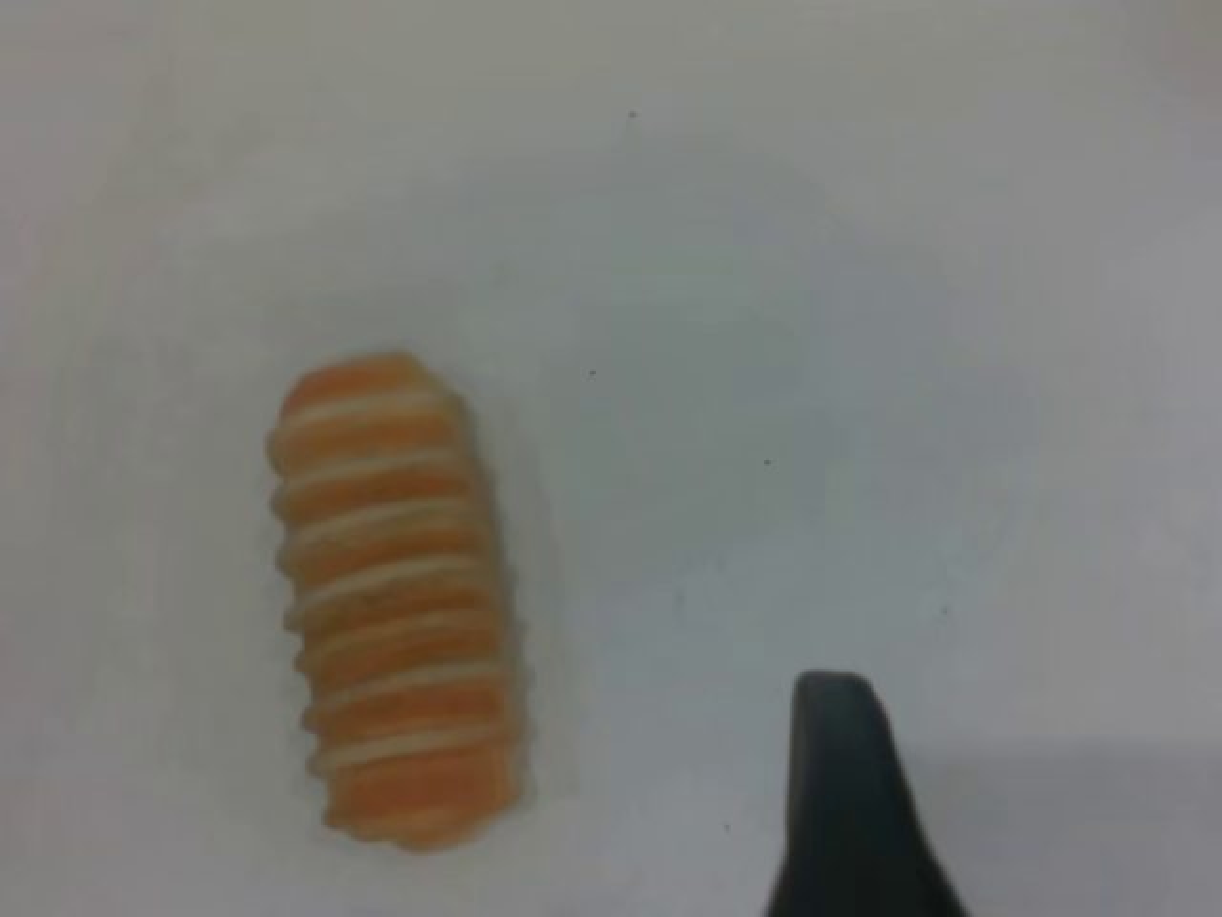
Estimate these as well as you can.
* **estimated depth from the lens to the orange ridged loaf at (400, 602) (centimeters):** 32.2
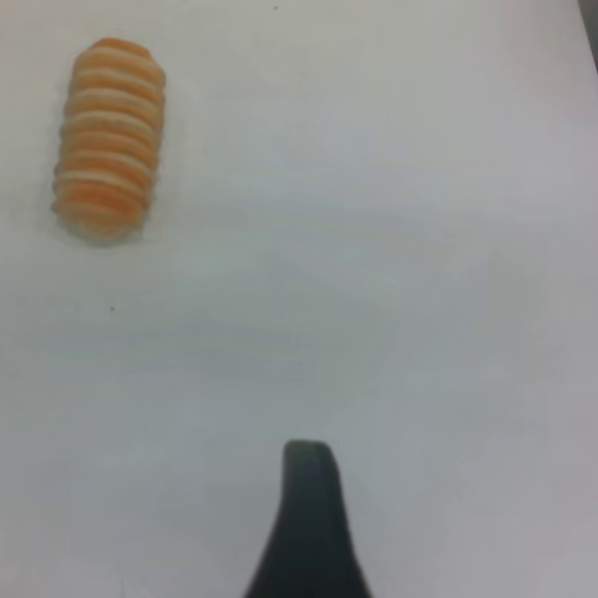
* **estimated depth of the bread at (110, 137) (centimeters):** 46.3
